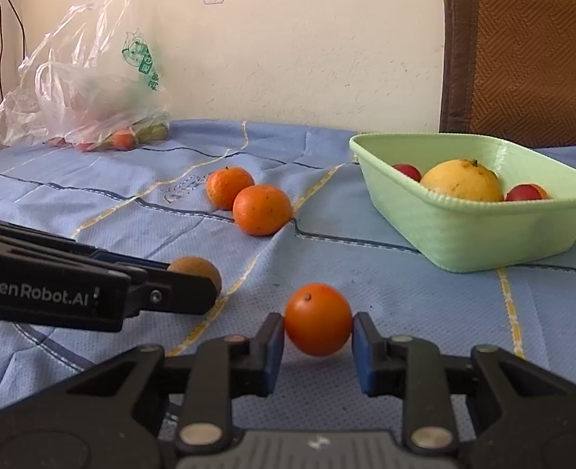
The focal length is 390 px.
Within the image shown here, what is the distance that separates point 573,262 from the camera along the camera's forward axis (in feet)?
0.755

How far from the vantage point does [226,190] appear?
1.013ft

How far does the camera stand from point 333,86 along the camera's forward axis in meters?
0.489

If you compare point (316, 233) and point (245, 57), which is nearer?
point (316, 233)

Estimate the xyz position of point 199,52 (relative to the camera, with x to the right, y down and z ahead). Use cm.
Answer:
(-13.7, -27.1, 53.6)

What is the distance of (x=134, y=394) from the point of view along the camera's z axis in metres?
0.068

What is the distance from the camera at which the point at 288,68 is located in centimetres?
50.0

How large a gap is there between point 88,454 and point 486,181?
0.791 feet

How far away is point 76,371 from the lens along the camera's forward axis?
165 millimetres

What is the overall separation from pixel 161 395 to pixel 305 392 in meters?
0.086

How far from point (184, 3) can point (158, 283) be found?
0.519 meters

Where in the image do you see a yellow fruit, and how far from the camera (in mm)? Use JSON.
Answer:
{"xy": [463, 179], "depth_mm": 224}

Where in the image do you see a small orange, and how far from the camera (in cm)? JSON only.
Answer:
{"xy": [318, 318], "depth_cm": 13.8}

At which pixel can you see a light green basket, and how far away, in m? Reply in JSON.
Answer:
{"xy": [483, 236], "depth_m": 0.205}

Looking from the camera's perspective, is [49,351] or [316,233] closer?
[49,351]

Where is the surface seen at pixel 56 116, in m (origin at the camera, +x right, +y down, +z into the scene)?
(-0.332, -0.164, 0.471)

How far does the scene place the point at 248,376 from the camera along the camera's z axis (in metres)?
0.092

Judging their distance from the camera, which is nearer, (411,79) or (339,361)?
(339,361)

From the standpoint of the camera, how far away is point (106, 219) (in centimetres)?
30.9

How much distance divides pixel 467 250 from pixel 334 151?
28.7 centimetres
